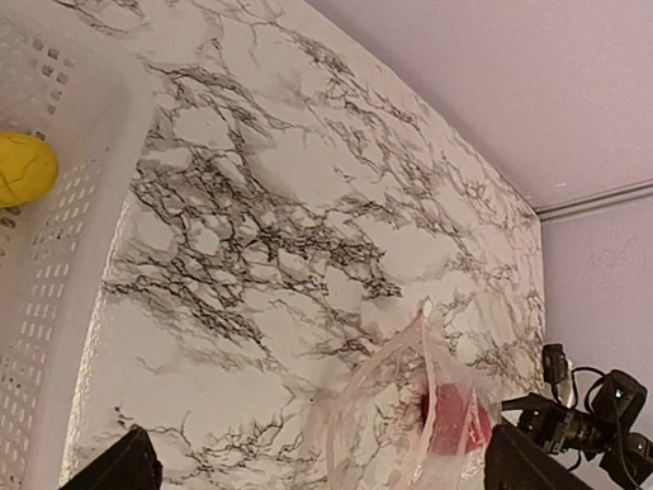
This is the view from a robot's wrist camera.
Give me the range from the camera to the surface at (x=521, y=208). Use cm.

86.2 centimetres

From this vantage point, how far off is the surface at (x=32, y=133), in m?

0.219 metres

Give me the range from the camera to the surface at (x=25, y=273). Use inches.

8.2 inches

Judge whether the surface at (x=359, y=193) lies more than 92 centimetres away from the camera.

No

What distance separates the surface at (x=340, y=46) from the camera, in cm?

50.4 centimetres

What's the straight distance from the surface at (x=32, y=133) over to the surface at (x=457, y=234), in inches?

21.9 inches

